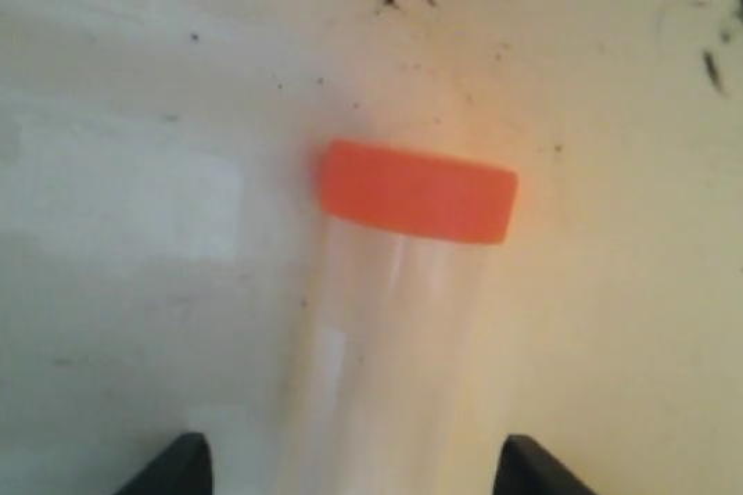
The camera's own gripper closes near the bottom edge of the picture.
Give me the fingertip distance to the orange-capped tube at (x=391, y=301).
It's 3.7 cm.
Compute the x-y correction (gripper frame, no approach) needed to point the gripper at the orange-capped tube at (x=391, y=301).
It's 0.7 cm to the right and 2.4 cm up.
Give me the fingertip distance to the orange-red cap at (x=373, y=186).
It's 5.3 cm.
